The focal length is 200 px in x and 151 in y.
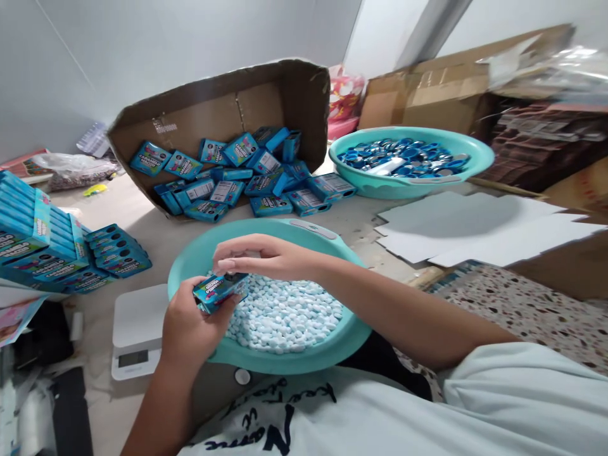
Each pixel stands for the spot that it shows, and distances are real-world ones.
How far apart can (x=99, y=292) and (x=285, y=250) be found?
47.0 cm

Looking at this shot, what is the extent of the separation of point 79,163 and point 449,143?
3.643 ft

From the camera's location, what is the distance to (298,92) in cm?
56.1

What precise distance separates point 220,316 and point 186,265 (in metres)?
0.136

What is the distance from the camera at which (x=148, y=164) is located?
42.0cm

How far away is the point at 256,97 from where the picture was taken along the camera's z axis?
0.553 metres

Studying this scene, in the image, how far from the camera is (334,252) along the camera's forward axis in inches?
15.40

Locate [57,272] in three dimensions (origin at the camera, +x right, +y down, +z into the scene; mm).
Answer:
(-440, 114, 230)

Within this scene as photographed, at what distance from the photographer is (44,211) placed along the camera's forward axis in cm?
22.4

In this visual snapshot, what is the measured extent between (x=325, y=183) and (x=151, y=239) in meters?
0.500

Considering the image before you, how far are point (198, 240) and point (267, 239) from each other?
0.603 feet

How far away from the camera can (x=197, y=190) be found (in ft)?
1.671

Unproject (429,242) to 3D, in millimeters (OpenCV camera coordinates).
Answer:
(235, 41, 572)

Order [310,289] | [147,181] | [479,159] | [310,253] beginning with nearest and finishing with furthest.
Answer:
[310,253] < [310,289] < [147,181] < [479,159]

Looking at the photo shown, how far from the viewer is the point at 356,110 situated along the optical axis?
1.457 m

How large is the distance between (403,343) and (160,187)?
587 millimetres

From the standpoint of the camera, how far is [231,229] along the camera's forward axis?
376 mm

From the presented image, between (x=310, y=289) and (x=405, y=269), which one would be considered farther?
(x=405, y=269)

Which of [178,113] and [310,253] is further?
[178,113]

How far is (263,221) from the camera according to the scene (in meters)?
0.404

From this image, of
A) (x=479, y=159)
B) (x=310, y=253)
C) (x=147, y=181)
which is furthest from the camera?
(x=479, y=159)

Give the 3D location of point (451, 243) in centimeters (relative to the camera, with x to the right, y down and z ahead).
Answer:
(26.9, 4.1, 57.6)

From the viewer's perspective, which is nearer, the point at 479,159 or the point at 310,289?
the point at 310,289
